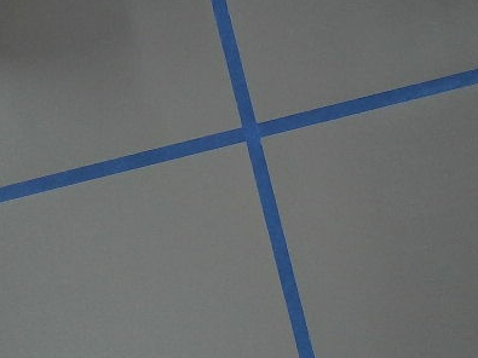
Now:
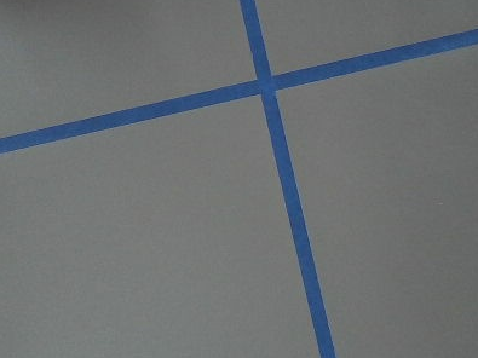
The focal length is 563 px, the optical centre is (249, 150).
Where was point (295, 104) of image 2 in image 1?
[280, 151]
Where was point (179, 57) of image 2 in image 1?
[165, 106]
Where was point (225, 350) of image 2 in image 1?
out of view
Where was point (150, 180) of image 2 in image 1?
[139, 229]
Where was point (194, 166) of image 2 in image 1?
[181, 213]
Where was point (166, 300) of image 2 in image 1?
[156, 347]
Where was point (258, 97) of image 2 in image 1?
[243, 144]
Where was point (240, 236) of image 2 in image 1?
[228, 282]
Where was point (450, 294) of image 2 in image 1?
[437, 335]
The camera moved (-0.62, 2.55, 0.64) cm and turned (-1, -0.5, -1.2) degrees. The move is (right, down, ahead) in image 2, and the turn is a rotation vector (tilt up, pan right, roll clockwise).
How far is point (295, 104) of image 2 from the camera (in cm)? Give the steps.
In image 1: (280, 151)
Lens distortion: small
Without the rotation = (280, 151) rotated by (1, 0.5, 1.2) degrees = (285, 142)
Shift in y = 142 - 104 = 38 px
Pixels from centre = 142 - 150 = -8 px
Depth = (focal length * move down - pixels from centre * move ahead) / shift = (563 * 2.55 - (-8) * 0.64) / 38 = (1435.65 - (-5.12)) / 38 = 1440.77 / 38 = 37.9 cm
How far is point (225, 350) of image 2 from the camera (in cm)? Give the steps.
In image 1: out of view, so can't triangulate
Estimated depth: about 38.4 cm
